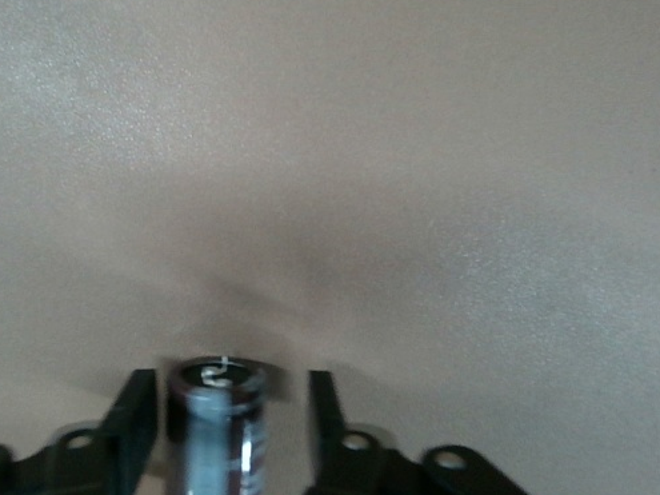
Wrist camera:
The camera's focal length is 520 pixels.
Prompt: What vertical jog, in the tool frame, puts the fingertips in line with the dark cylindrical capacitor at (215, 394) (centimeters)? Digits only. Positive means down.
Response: -1.6

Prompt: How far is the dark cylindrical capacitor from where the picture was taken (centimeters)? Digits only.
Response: 14.2

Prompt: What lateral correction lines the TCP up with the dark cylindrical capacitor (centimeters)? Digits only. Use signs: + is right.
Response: -0.3

